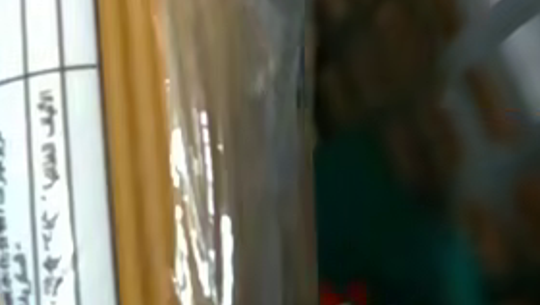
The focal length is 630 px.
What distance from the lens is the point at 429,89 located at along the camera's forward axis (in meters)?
0.22

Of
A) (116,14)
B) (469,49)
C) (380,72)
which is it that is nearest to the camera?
(116,14)

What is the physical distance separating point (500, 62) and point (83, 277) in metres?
0.16

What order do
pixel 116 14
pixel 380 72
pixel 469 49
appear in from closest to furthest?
pixel 116 14 → pixel 469 49 → pixel 380 72

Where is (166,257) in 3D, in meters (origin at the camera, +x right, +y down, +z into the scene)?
(-0.011, 0.011, 0.067)

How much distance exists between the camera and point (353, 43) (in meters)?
0.24

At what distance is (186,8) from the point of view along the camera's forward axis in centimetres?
7.2

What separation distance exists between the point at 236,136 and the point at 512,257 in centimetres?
16.8

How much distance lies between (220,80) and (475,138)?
156 millimetres

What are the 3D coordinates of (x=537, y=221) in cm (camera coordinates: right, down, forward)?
(8.0, 2.1, 20.3)

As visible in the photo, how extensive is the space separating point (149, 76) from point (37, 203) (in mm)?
19

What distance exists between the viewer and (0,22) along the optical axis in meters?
0.07

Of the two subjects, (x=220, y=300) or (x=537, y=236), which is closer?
(x=220, y=300)

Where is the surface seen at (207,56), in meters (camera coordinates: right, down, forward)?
(-0.007, -0.011, 0.072)

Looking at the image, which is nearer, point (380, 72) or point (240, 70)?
point (240, 70)

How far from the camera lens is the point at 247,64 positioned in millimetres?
76

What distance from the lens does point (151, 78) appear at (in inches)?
2.72

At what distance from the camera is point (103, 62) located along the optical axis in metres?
0.07

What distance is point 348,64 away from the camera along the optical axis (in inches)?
9.83

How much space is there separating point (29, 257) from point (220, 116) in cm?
2.7

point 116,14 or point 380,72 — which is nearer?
point 116,14

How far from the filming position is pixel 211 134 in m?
0.07

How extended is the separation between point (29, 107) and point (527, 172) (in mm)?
168
